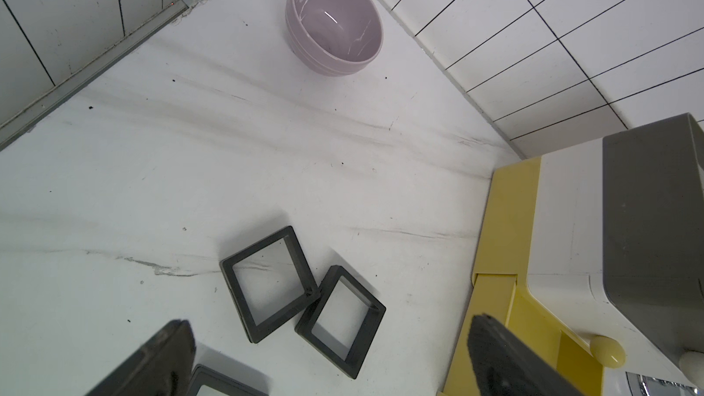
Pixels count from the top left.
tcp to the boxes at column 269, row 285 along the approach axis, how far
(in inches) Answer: 5.2 inches
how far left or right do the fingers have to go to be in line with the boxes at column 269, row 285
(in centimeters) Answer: Left by 4.8 centimeters
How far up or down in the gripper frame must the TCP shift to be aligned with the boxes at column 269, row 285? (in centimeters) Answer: Down by 13.1 centimeters
